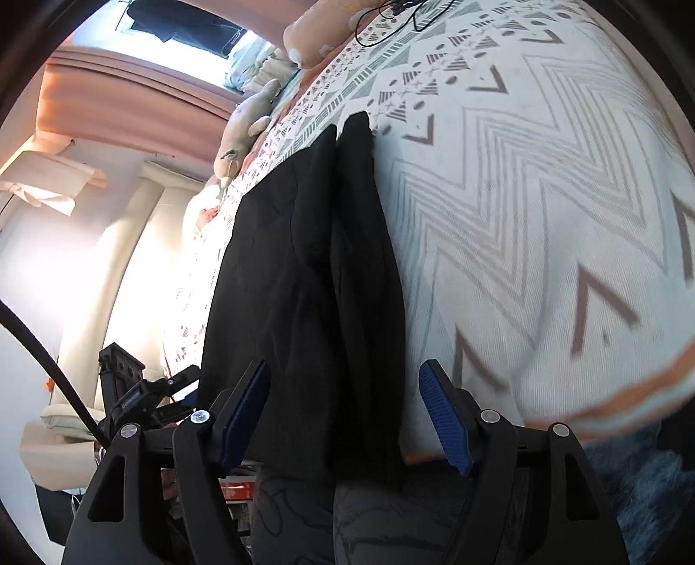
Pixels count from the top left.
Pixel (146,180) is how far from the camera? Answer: It's about 1.404 m away.
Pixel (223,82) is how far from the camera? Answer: It's about 1.153 m away.
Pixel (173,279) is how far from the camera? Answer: It's about 1.229 m away.
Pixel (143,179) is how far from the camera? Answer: It's about 1.391 m away.
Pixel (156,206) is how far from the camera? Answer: It's about 1.378 m away.
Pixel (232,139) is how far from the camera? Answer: It's about 1.026 m away.
